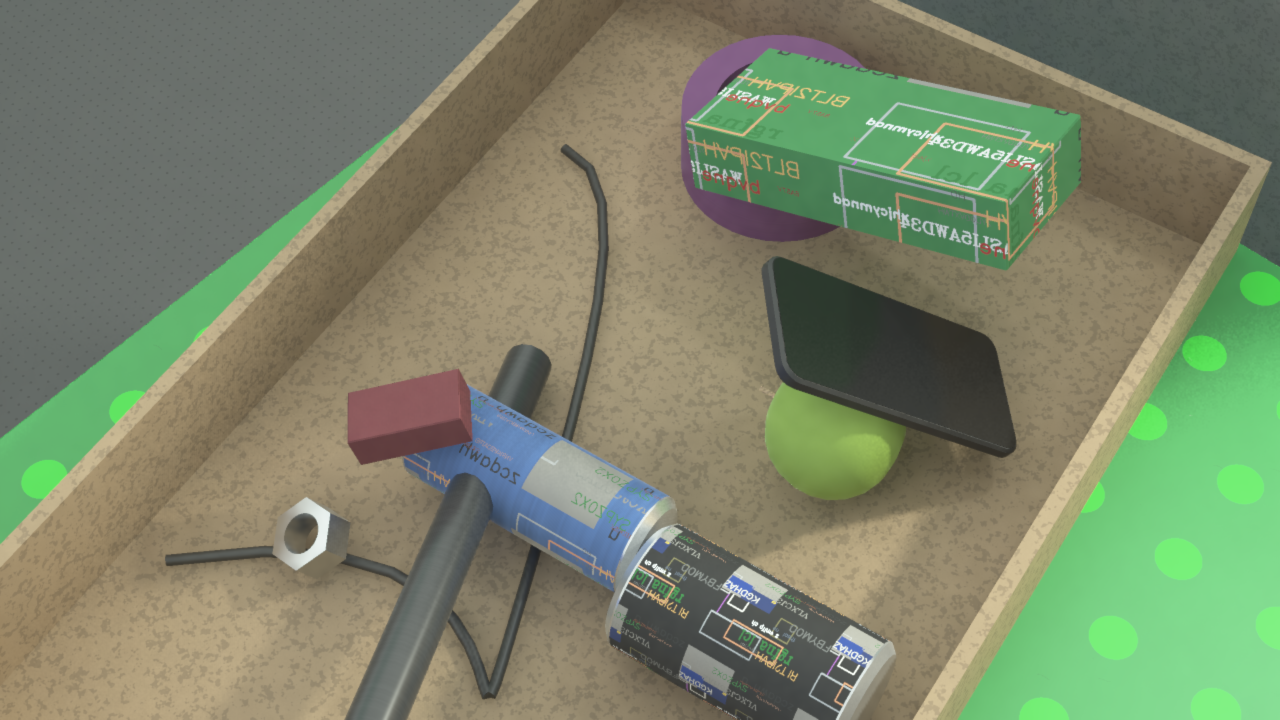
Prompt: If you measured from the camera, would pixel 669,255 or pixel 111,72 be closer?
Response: pixel 669,255

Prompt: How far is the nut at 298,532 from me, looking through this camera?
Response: 93.0 centimetres

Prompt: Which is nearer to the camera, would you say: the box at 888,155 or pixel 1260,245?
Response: the box at 888,155

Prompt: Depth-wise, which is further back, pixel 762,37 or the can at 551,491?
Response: pixel 762,37

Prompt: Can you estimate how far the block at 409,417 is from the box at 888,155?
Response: 26.6 centimetres

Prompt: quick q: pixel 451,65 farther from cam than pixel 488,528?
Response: yes

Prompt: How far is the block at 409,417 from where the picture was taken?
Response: 89.3 centimetres

